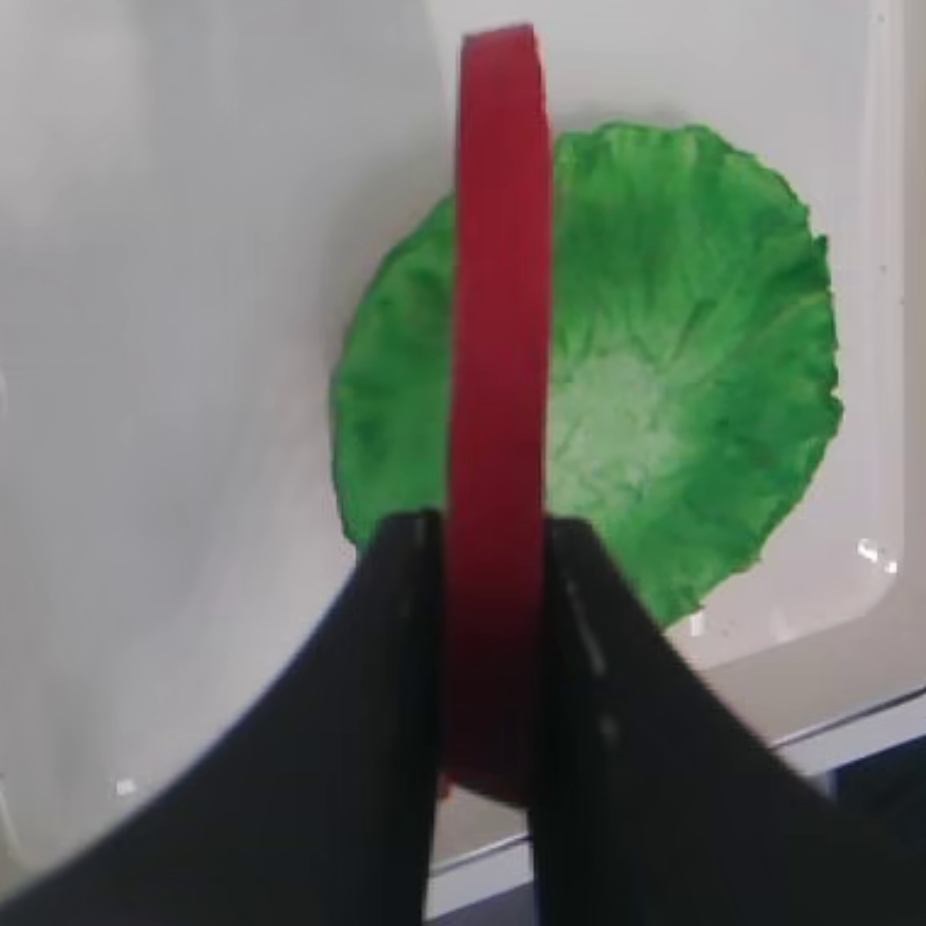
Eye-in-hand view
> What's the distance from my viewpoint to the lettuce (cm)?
26.2
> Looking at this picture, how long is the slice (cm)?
6.7
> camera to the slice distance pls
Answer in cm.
10.0
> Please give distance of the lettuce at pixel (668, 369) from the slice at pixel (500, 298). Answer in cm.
16.7
